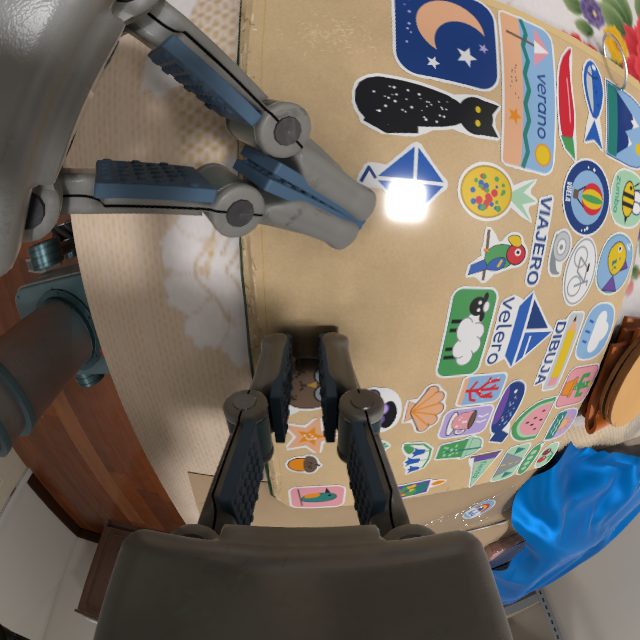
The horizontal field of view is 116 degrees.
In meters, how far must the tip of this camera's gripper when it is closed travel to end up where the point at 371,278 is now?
0.051

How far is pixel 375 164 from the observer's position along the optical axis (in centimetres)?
11.6

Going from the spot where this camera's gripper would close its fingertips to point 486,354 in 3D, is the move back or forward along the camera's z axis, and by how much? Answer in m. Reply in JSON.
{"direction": "forward", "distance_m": 0.027}

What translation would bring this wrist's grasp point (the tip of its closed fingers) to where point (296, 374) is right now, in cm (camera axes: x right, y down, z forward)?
(-0.6, 0.4, 2.3)

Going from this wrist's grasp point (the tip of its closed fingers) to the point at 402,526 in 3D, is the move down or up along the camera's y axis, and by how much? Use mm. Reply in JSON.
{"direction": "down", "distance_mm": 24}

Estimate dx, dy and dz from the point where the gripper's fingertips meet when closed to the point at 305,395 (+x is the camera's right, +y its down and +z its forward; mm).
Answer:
(-1, 17, 30)

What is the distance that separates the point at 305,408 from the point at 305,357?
0.033 meters

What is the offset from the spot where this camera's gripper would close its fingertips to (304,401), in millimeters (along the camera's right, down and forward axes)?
(-2, 20, 32)

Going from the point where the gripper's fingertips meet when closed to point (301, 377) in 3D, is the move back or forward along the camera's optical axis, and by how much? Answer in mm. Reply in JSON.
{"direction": "forward", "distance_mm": 24}

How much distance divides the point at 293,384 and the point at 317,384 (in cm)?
1.2

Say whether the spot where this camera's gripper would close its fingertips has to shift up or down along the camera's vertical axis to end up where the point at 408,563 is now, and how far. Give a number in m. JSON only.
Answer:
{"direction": "down", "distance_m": 0.018}

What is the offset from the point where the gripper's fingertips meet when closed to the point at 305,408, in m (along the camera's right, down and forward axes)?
(-0.002, 0.025, 0.034)

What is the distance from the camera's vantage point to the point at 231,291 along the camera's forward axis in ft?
0.474

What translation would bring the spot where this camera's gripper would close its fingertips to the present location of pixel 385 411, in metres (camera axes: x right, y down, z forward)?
(0.044, 0.029, 0.039)

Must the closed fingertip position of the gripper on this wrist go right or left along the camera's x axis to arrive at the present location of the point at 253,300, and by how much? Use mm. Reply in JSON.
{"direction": "left", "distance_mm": 24}

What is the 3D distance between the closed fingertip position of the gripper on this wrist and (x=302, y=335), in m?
0.021

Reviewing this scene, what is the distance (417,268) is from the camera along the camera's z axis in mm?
137

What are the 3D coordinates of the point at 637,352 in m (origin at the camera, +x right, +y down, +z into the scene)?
(0.236, 0.024, 0.149)

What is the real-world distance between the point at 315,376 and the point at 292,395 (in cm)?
1.7

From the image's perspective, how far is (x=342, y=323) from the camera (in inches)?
5.78
